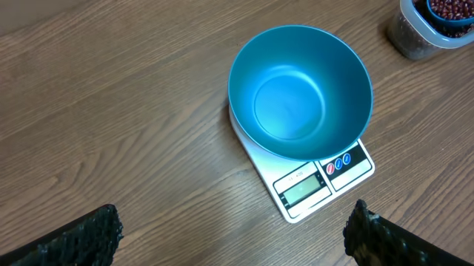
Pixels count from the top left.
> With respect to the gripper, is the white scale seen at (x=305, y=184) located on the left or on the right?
Right
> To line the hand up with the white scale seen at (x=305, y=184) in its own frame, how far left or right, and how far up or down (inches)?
3.7 in right; 5.3 in down
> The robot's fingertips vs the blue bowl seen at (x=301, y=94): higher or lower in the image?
Lower
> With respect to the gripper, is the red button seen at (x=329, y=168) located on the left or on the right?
Right
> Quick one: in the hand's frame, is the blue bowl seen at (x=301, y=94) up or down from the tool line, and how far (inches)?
1.1 in down
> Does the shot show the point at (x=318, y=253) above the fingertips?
No
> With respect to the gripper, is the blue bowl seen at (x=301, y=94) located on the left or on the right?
Right
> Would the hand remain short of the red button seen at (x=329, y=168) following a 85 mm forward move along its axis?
Yes
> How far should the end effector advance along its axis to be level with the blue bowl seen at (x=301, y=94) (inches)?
10.2 in
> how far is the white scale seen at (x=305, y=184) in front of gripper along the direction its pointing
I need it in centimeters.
19.5 cm
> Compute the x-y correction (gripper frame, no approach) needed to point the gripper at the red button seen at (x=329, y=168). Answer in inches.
5.1 in right; 4.8 in down
